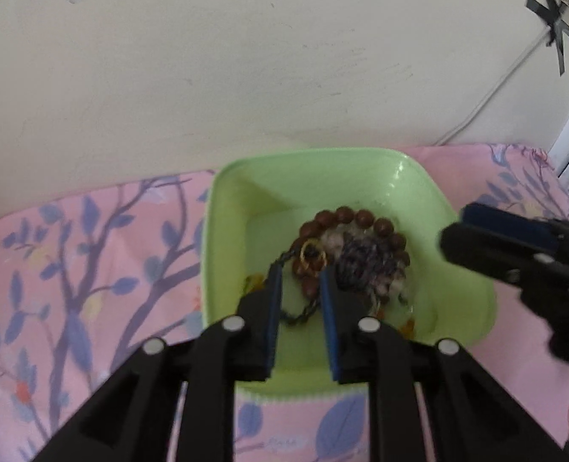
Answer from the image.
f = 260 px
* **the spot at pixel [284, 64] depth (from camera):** 0.176 m
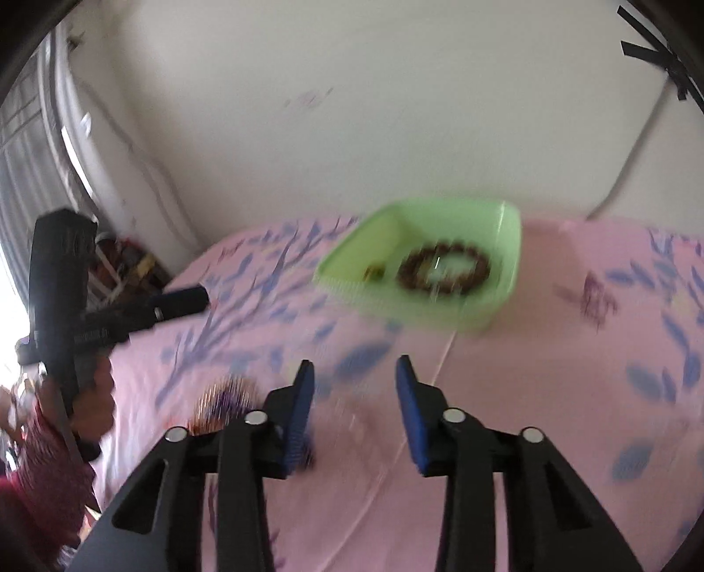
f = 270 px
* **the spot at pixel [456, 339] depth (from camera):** 0.205 m
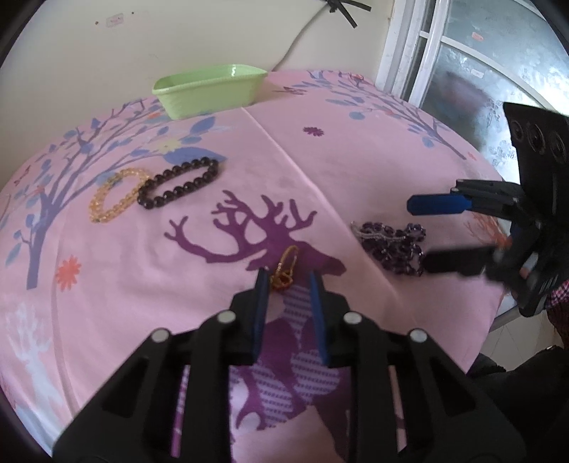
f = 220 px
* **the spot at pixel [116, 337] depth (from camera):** 0.088 m
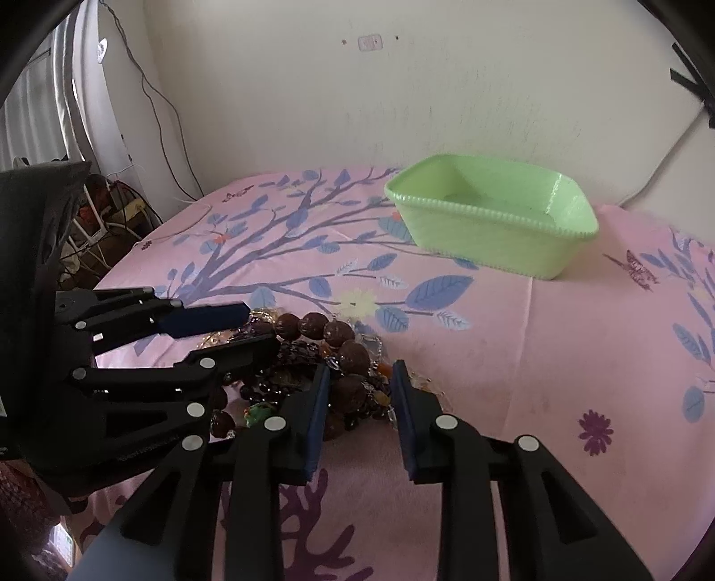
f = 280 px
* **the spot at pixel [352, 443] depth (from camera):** 0.123 m
